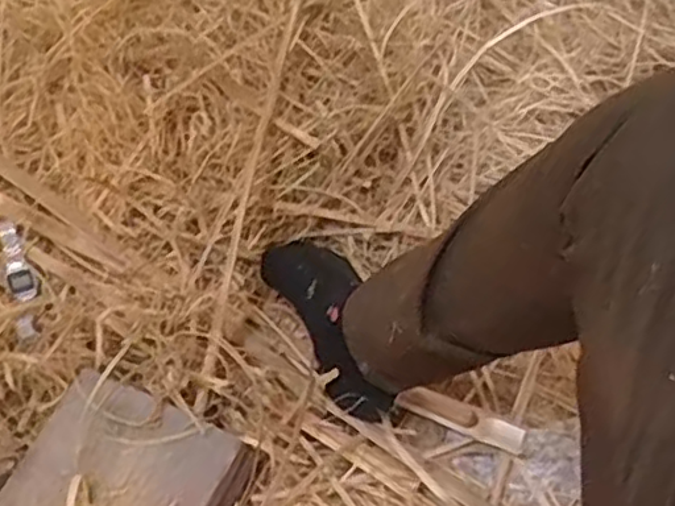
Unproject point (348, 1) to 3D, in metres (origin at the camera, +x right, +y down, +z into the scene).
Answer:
(0.014, -0.309, 0.940)

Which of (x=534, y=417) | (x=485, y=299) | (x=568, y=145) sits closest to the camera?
(x=568, y=145)

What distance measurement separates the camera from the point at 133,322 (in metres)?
0.72

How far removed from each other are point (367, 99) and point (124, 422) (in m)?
0.45

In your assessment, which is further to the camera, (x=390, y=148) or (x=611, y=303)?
(x=390, y=148)

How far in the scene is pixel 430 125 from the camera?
90.7 cm

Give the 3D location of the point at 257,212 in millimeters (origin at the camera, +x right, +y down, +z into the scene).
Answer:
(-91, -46, 865)

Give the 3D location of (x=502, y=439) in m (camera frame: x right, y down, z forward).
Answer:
(0.170, 0.192, 0.798)

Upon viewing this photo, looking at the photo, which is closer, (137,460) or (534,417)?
(137,460)

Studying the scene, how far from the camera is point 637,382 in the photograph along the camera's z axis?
0.42 m

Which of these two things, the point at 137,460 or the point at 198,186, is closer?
the point at 137,460

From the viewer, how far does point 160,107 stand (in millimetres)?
832

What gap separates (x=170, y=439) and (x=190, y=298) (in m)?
0.14

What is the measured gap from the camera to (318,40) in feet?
3.03

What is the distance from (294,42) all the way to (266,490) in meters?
0.49

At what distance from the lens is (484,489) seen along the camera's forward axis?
0.78 meters

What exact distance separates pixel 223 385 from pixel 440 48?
492 millimetres

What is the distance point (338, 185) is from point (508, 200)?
13.34 inches

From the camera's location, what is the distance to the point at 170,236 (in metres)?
0.83

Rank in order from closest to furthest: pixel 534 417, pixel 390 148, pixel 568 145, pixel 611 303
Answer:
1. pixel 611 303
2. pixel 568 145
3. pixel 534 417
4. pixel 390 148

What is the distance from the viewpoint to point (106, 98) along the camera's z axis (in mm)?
823

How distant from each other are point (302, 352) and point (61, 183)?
33.5cm

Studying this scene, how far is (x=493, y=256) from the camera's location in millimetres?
603
